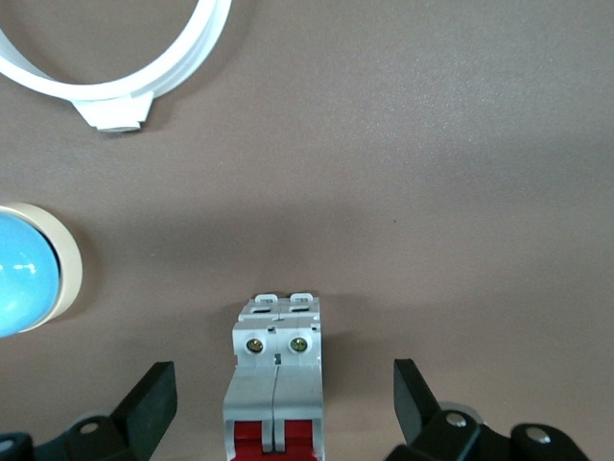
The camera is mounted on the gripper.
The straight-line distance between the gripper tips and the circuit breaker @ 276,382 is 2.3 centimetres.
